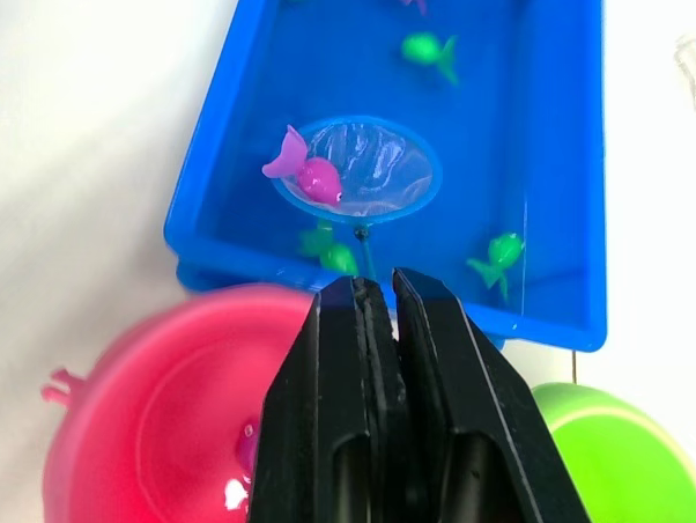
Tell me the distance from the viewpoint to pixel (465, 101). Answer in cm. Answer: 29.4 centimeters or so.
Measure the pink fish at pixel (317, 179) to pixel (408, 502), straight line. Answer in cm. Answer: Around 16.4 centimeters.
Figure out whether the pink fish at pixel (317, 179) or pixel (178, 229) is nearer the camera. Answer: Going with pixel (178, 229).
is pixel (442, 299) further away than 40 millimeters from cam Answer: yes
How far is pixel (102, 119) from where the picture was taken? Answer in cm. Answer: It's 23.6 centimeters away.
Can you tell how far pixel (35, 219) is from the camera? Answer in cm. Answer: It's roughly 21.5 centimeters from the lens.
